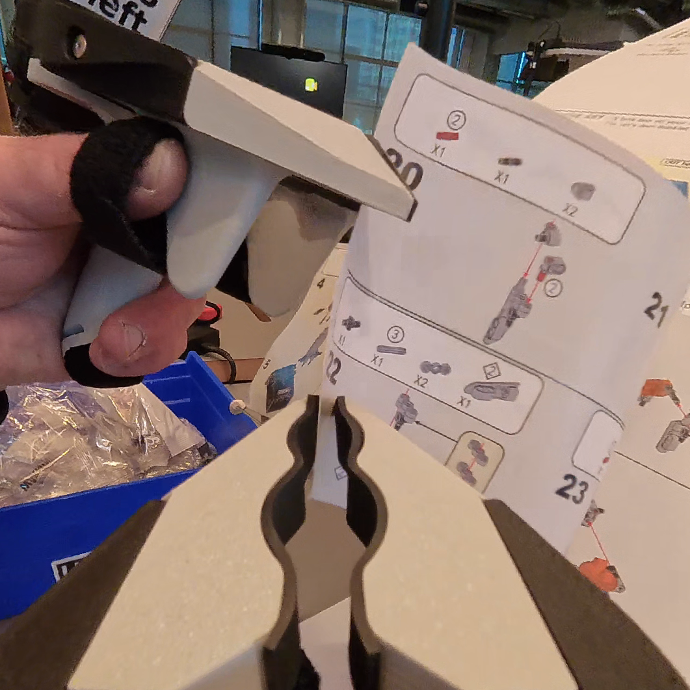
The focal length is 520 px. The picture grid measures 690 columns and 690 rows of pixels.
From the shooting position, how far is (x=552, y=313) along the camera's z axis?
0.150 m

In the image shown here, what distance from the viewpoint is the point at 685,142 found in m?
0.278

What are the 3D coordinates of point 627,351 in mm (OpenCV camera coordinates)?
(79, 5, 153)

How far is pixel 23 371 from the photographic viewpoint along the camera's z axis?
19.1 centimetres

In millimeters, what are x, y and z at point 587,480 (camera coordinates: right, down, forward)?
(72, 43, 153)

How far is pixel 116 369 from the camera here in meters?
0.190

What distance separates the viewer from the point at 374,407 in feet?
0.479

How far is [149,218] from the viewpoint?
0.535 feet

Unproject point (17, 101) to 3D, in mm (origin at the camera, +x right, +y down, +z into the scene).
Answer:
(-127, -88, 221)

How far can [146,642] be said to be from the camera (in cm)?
6.1

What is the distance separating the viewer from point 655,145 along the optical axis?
28.4 centimetres

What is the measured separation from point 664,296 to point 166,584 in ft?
0.489

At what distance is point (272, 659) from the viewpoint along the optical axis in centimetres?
6.2
